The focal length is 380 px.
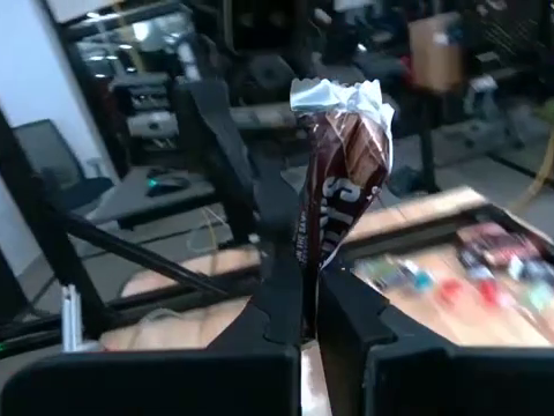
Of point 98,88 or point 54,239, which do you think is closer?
point 54,239

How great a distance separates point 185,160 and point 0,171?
457 millimetres

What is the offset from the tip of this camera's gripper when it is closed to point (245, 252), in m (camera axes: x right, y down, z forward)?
(-0.078, 0.076, 0.689)

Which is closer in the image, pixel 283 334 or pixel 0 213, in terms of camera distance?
pixel 283 334

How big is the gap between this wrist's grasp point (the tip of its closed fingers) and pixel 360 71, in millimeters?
169

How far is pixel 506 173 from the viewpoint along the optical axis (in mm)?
2638

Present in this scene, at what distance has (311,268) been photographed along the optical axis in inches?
3.77

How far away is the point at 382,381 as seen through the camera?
0.053 m

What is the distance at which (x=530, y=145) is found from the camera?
9.708 ft

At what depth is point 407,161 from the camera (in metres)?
3.008

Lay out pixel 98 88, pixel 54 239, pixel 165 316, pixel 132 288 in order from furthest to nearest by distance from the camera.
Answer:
pixel 98 88, pixel 132 288, pixel 165 316, pixel 54 239

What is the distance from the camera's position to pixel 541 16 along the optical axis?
6.512 ft

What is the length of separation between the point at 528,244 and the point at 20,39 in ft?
12.116

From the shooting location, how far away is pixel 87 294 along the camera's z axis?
631 millimetres

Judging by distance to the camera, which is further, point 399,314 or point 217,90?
point 217,90

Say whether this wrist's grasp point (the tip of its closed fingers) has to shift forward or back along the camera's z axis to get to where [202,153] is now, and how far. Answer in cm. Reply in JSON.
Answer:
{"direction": "forward", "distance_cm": 10.2}

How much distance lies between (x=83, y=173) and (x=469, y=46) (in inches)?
124.32

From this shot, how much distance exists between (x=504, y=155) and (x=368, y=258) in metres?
2.819

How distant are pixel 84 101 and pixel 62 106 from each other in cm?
18.3

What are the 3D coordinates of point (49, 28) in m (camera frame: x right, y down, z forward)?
(-1.866, -1.469, 3.044)

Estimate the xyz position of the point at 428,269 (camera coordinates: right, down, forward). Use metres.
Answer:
(0.244, 0.099, 0.599)

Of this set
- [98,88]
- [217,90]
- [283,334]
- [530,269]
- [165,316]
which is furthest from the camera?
[98,88]

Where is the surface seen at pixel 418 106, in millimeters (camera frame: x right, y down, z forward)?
(1002, -716, 2641)

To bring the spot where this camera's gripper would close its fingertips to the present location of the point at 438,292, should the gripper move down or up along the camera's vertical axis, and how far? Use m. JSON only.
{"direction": "down", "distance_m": 0.106}

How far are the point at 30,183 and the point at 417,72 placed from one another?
243.9cm

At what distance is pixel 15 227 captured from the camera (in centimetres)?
291.8

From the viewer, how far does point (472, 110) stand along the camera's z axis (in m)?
3.464
